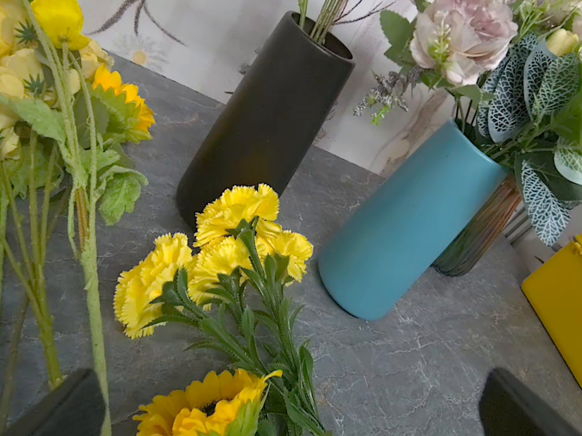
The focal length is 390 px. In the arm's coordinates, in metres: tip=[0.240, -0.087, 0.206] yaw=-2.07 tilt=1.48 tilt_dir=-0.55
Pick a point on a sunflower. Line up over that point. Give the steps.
Sunflower: at (197, 426)
Going straight down, the gripper lands: below the picture
Error right in the picture ≈ 0.029 m
Error up in the picture ≈ 0.056 m
Picture right, in the arm's axes = (cos(yaw), sin(yaw)) = (cos(-2.07), sin(-2.07)) = (-0.479, -0.878)
Picture up, in the arm's axes = (-sin(yaw), cos(yaw)) = (0.878, -0.479)
Move = error right × picture right + error up × picture up = 0.029 × (-0.479, -0.878) + 0.056 × (0.878, -0.479) = (0.035, -0.052) m
Target = tip + move = (0.240, -0.087) + (0.035, -0.052) = (0.275, -0.139) m
Distance to move = √(0.035² + (-0.052)²) = 0.063 m
Lined up to begin with (within 0.02 m)? 0.063 ≥ 0.02, so no
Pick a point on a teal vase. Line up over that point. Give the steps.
Teal vase: at (396, 234)
Going straight down, the gripper lands: below the picture
Error right in the picture ≈ 0.173 m
Error up in the picture ≈ 0.231 m
Picture right, in the arm's axes = (cos(yaw), sin(yaw)) = (cos(-2.07), sin(-2.07)) = (-0.479, -0.878)
Picture up, in the arm's axes = (-sin(yaw), cos(yaw)) = (0.878, -0.479)
Move = error right × picture right + error up × picture up = 0.173 × (-0.479, -0.878) + 0.231 × (0.878, -0.479) = (0.120, -0.263) m
Target = tip + move = (0.240, -0.087) + (0.120, -0.263) = (0.360, -0.350) m
Distance to move = √(0.120² + (-0.263)²) = 0.289 m
Lined up to begin with (within 0.02 m)? 0.289 ≥ 0.02, so no
